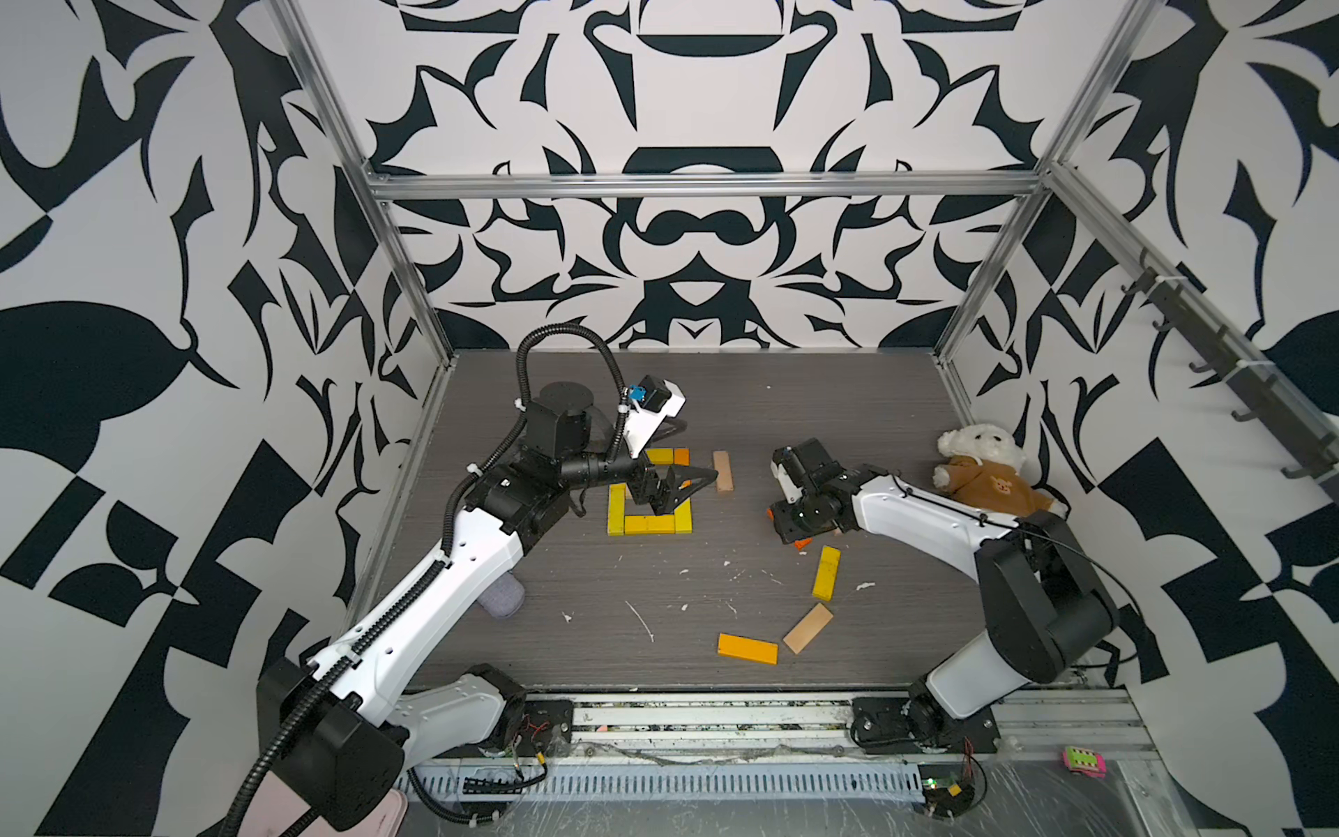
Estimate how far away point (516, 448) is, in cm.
56.3
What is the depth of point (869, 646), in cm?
82.8
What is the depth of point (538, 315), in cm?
119.5
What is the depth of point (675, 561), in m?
0.924
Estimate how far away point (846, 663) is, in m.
0.819
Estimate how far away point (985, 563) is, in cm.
46.9
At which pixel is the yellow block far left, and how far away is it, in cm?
(616, 515), 94.3 cm
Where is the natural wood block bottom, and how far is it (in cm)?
(810, 627), 83.9 cm
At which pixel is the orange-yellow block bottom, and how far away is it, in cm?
(745, 649), 82.0 cm
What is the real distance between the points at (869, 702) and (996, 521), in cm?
41.6
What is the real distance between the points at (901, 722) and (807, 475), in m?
0.384
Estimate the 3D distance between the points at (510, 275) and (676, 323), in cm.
37.7
